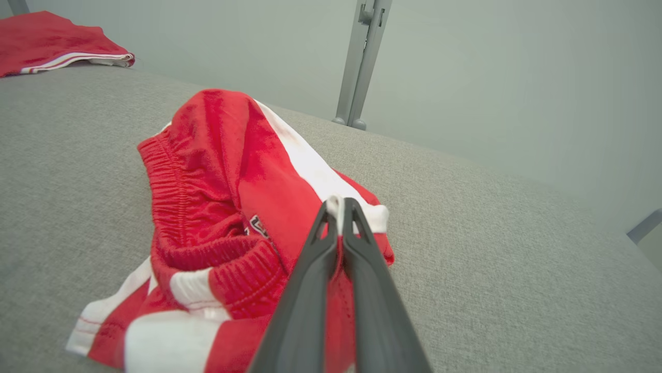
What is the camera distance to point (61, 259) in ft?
0.469

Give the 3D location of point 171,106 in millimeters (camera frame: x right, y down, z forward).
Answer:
(-189, -93, 299)

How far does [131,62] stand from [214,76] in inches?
10.28

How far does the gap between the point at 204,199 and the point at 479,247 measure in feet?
0.710

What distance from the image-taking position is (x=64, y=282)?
0.134m

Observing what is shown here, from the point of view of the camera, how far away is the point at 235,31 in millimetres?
601

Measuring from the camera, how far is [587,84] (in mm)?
530

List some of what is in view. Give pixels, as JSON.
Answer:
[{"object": "white hem", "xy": [376, 218]}]

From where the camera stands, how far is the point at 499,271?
198 millimetres

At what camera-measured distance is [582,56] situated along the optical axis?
0.504 meters

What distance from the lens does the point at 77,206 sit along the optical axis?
0.559ft

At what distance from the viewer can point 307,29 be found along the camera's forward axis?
1.872ft

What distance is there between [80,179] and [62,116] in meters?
0.120

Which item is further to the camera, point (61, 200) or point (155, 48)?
point (155, 48)

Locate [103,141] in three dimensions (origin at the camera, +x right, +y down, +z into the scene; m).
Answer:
(-0.208, -0.040, 0.227)

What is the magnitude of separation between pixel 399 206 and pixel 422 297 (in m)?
0.085

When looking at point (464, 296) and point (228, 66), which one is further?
point (228, 66)

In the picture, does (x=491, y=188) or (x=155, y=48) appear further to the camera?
(x=155, y=48)
